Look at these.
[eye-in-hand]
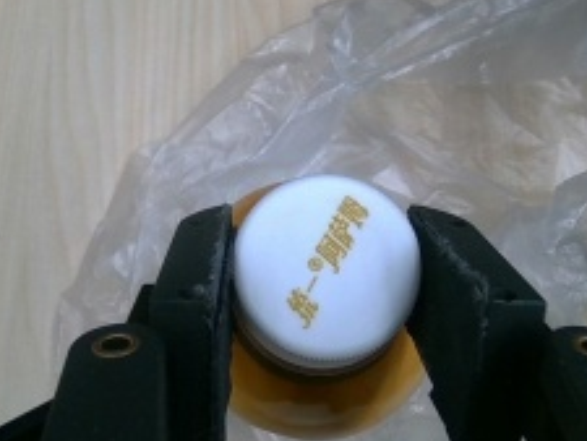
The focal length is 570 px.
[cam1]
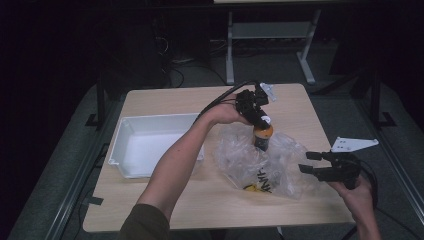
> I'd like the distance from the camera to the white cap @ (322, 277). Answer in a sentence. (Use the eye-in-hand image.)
The distance between the lens and the white cap @ (322, 277) is 8.9 cm.
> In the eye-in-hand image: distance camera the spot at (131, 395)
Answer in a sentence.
The depth of the spot at (131, 395) is 6.0 cm.
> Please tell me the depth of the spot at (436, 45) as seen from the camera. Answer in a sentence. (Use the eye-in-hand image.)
The z-distance from the camera to the spot at (436, 45) is 29.7 cm.
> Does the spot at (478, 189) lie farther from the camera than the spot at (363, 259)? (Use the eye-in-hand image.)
Yep.
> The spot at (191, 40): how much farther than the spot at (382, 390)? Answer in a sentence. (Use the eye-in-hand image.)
Along the optical axis, the spot at (191, 40) lies beyond the spot at (382, 390) by 20.6 cm.
